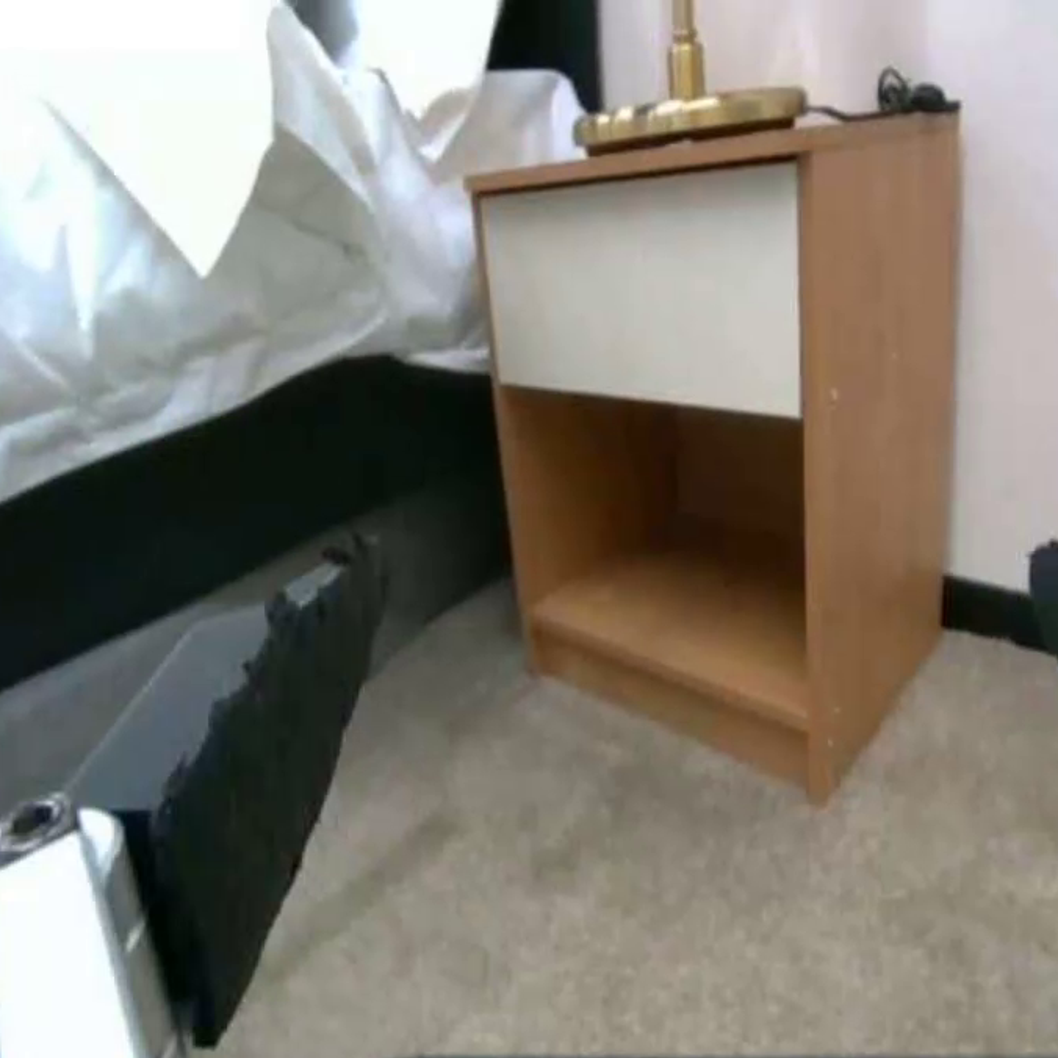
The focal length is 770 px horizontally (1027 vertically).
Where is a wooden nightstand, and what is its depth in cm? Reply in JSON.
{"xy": [720, 315], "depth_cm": 63.4}
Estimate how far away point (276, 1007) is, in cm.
59.0
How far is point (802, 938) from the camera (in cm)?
58.9
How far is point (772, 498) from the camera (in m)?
1.03
